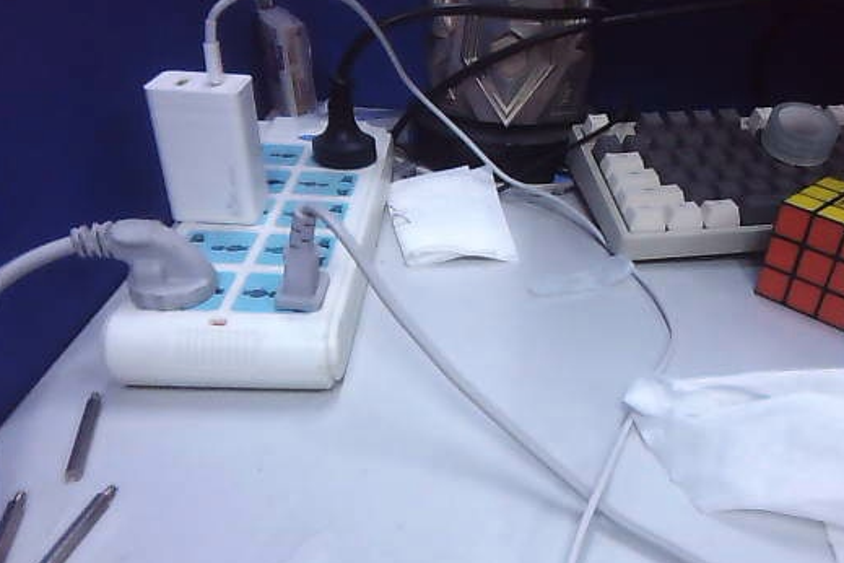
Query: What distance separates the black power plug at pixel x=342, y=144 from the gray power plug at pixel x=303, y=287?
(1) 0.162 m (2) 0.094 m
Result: 1
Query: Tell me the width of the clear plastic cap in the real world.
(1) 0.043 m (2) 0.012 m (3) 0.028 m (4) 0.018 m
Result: 1
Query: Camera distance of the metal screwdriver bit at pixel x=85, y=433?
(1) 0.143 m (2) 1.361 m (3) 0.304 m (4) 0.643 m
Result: 3
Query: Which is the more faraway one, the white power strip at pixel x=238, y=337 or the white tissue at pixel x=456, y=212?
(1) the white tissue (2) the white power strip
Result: 1
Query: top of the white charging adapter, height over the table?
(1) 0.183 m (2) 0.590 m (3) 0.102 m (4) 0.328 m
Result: 3
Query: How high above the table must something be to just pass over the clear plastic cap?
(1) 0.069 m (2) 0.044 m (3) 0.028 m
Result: 1
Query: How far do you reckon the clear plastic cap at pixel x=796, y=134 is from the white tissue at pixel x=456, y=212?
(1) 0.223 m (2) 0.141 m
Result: 1
